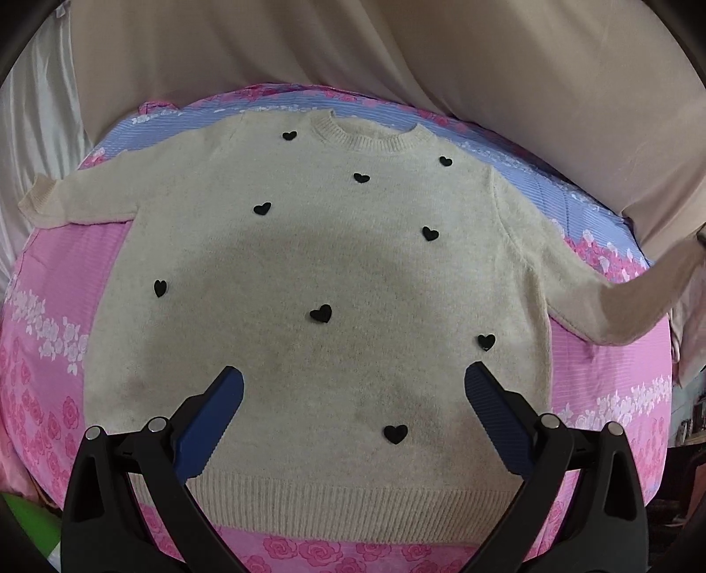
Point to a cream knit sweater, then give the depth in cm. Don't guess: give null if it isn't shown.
(335, 264), 26.3cm
